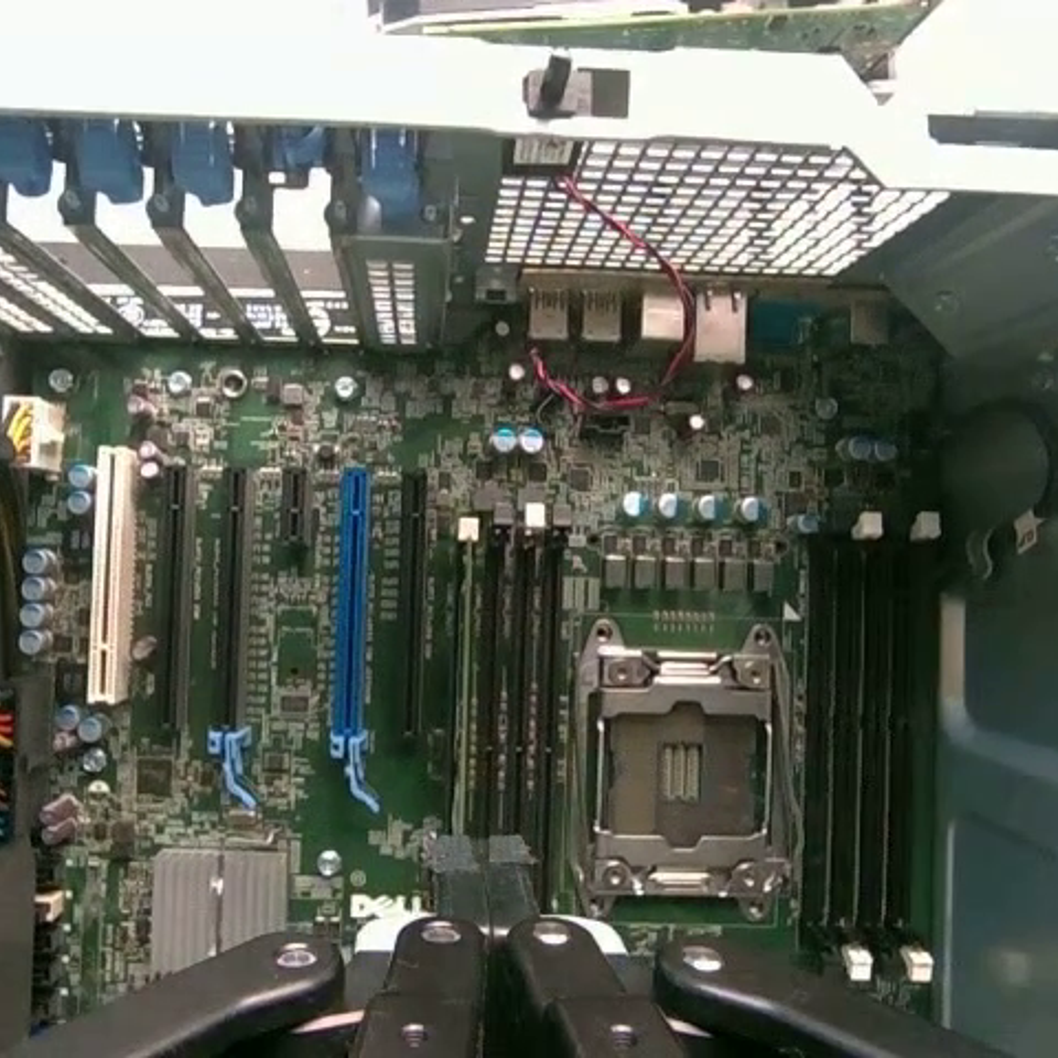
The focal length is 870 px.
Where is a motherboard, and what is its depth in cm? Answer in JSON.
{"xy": [364, 611], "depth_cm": 29.9}
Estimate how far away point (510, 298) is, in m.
0.28
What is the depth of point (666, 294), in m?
0.28
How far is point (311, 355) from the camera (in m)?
0.31
